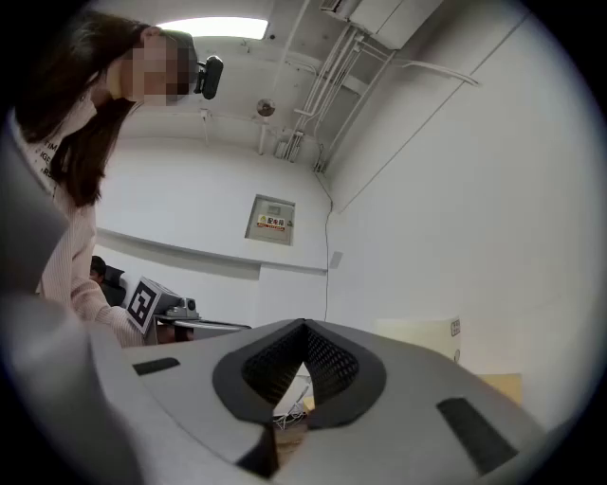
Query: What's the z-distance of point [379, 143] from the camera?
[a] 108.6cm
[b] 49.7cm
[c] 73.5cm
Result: [a]
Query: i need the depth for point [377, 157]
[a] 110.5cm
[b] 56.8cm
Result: [a]
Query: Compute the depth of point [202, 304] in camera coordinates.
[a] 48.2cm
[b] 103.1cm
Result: [b]
